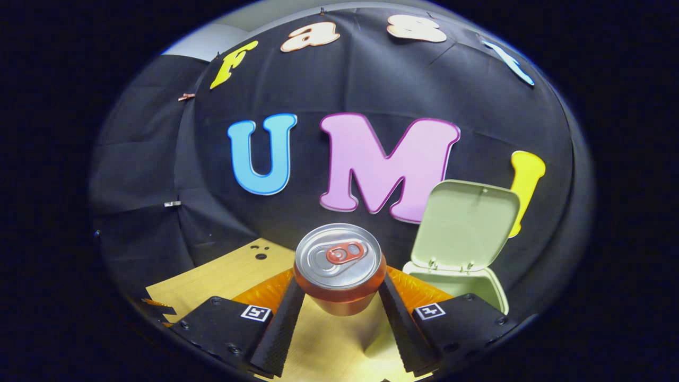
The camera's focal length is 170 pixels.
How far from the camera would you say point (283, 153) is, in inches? 19.0
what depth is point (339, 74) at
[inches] 13.6
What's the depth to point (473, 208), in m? 0.219
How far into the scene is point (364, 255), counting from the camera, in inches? 4.2
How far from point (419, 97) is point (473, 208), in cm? 30.8
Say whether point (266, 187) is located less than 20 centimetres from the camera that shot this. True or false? False
